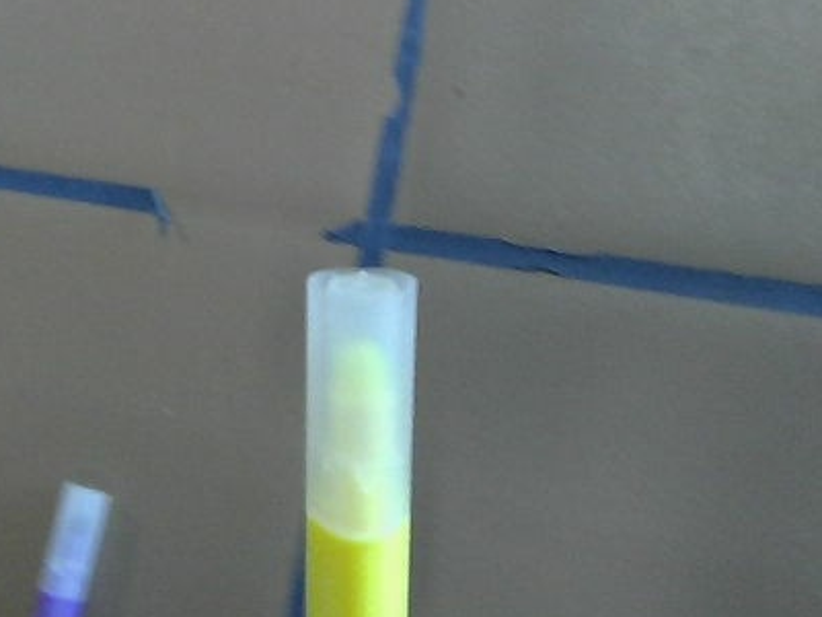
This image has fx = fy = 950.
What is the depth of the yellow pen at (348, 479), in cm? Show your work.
True size ≈ 1.5 cm
Edge pixels: (308, 479), (410, 480)
Apparent size = √((410 − 308)² + (480 − 479)²) = 102 px
Depth = focal length × true size / apparent size = 950 × 1.5 / 102 = 14.0 cm
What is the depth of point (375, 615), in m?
0.135
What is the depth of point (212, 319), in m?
0.349
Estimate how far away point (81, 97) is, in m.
0.398
